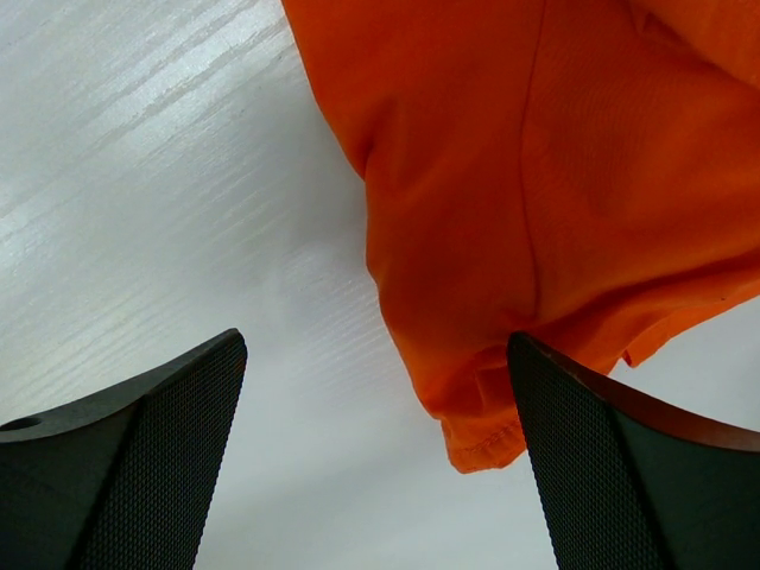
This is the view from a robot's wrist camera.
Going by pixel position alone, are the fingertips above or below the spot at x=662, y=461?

above

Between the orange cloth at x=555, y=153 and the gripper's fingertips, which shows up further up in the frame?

the orange cloth at x=555, y=153

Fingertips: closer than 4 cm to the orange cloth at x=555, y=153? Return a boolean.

false

